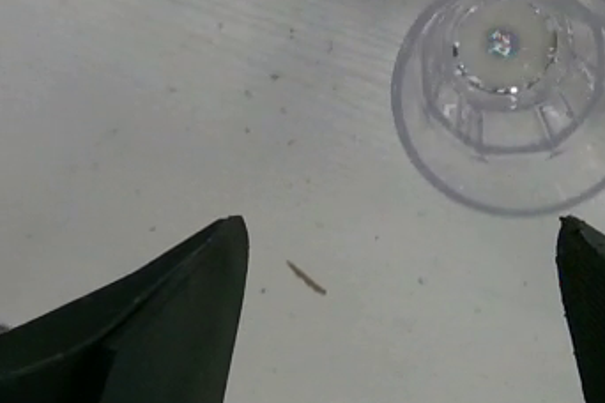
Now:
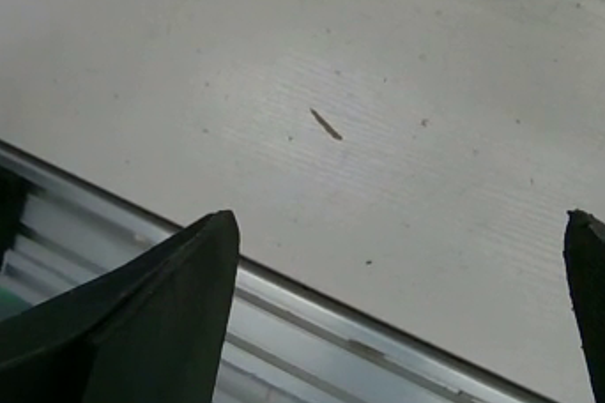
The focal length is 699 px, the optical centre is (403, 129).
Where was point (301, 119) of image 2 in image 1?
[277, 272]
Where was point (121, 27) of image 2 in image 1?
[24, 156]
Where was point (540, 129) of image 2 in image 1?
[548, 291]
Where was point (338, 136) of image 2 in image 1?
[322, 291]
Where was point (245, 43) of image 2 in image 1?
[199, 186]
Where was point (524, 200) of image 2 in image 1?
[526, 354]
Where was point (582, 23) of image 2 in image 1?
[603, 192]
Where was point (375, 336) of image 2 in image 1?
out of view
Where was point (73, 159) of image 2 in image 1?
out of view
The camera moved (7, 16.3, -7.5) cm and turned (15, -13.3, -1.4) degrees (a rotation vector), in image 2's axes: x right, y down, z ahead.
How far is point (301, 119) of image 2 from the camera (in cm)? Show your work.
Same point in image 1: (277, 272)
Lens distortion: small
Corrected for the turn = (277, 272) rotated by (-15, 13.3, 1.4) degrees = (431, 474)
Shift in y = 474 − 119 = 355 px
Pixels from centre = 474 − 129 = 345 px
Depth = (focal length × move down − pixels from centre × move ahead) / shift = (699 × 16.3 − 345 × (-7.5)) / 355 = (11393.7 − (-2587.5)) / 355 = 13981.2 / 355 = 39.4 cm
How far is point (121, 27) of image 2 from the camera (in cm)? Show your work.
Same point in image 1: (24, 156)
Lens distortion: small
Corrected for the turn = (24, 156) rotated by (-15, 13.3, 1.4) degrees = (201, 328)
Shift in y = 328 − 27 = 301 px
Pixels from centre = 328 − 129 = 199 px
Depth = (focal length × move down − pixels from centre × move ahead) / shift = (699 × 16.3 − 199 × (-7.5)) / 301 = (11393.7 − (-1492.5)) / 301 = 12886.2 / 301 = 42.8 cm
